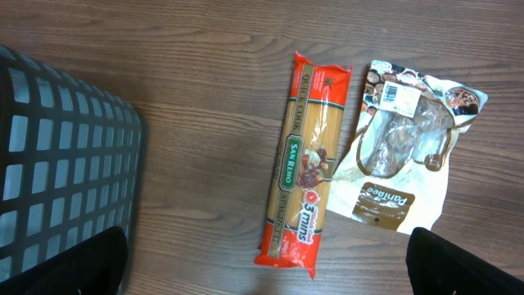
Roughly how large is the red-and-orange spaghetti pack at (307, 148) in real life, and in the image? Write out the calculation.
Actual size ~ 28.6 cm
Edges: (284, 267), (324, 66)
Size in the image = sqrt((324 - 284)**2 + (267 - 66)**2) = 205 px
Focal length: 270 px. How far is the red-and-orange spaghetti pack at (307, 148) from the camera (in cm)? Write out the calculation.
Distance = focal length * actual size / size in the image = 270 * 28.6 / 205 = 37.7 cm
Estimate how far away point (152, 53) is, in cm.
43.3
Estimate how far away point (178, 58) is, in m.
0.428
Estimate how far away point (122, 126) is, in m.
0.337
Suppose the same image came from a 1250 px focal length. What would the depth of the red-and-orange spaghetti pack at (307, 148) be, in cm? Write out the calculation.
Distance = focal length * actual size / size in the image = 1250 * 28.6 / 205 = 174.4 cm
